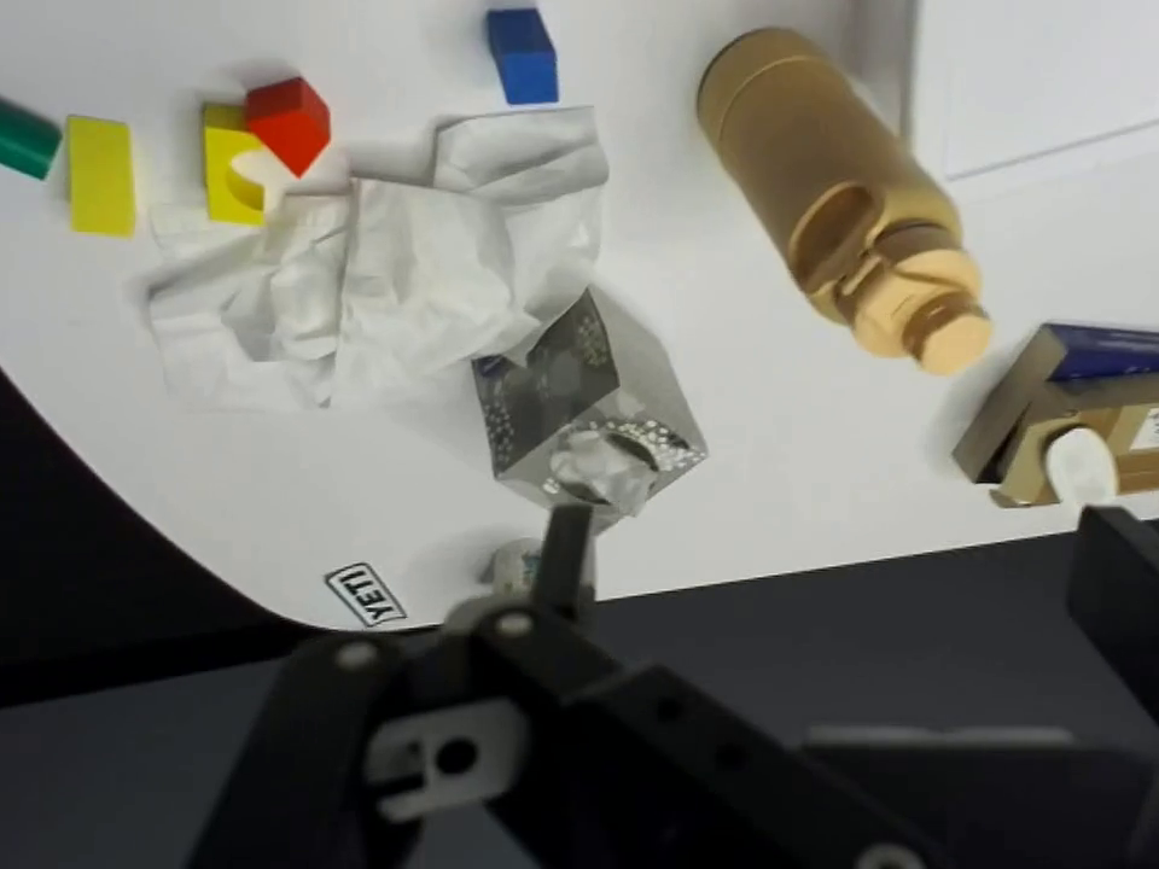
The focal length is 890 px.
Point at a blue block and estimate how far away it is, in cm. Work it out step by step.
Location: (519, 52)
Edge pixels: (495, 62), (553, 50)
Size in pixels = √((553 − 495)² + (62 − 50)²) = 59 px
Real size ≈ 3.2 cm
Distance = focal length × real size ÷ size in pixels = 890 × 3.2 ÷ 59 = 48.3 cm
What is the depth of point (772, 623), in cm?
209.7
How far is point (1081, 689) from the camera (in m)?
1.949
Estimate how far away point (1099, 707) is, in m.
1.920
